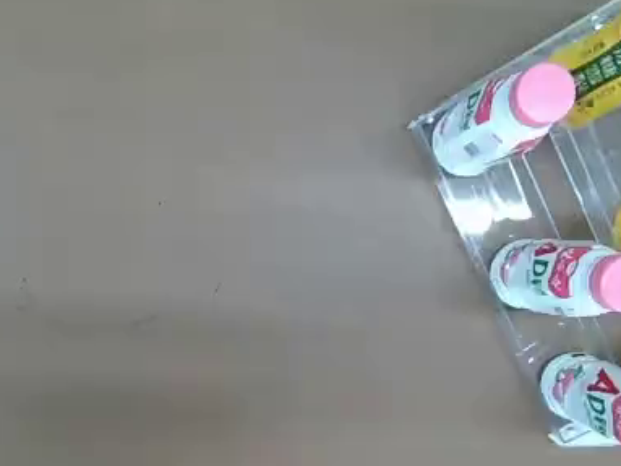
In the real scene, the pink cap at [543, 88] and the bottle at [591, 392] are separated by 0.259 m, point to point.
A gripper closing on the pink cap at [543, 88] needs an opening of about 0.040 m.
In terms of distance to the camera, between the pink cap at [543, 88] and the bottle at [591, 392] the larger belongs to the bottle.
